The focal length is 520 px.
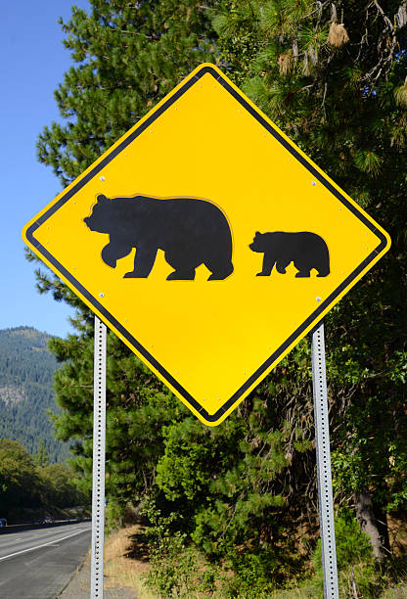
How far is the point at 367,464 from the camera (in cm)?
723

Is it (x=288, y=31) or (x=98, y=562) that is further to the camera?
(x=288, y=31)

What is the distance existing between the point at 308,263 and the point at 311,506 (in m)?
10.7

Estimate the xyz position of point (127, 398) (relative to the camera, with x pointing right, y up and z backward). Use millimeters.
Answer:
(-1740, -2279, -11992)

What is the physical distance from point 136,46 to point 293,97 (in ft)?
28.1

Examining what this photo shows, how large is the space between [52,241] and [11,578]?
1633cm

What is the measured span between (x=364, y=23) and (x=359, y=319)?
3.61m

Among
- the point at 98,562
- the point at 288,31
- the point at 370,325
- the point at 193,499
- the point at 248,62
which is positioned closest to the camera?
the point at 98,562

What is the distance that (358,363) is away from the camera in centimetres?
693

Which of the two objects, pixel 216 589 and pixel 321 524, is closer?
pixel 321 524

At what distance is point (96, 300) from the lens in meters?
2.16

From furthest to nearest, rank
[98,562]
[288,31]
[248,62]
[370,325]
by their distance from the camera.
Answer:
[248,62], [370,325], [288,31], [98,562]

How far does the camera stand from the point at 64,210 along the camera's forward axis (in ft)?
7.37

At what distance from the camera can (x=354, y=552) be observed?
9445 millimetres

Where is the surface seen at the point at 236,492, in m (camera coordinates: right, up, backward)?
(0.65, -3.86, -10.43)

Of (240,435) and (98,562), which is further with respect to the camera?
(240,435)

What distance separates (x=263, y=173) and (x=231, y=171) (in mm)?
145

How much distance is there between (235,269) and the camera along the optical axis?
222cm

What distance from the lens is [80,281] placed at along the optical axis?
217 centimetres

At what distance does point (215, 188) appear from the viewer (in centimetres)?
232

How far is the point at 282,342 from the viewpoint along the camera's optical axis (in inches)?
85.6

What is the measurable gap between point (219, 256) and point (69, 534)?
43911 mm

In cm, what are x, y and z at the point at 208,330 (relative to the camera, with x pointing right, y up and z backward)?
(2, -13, -217)
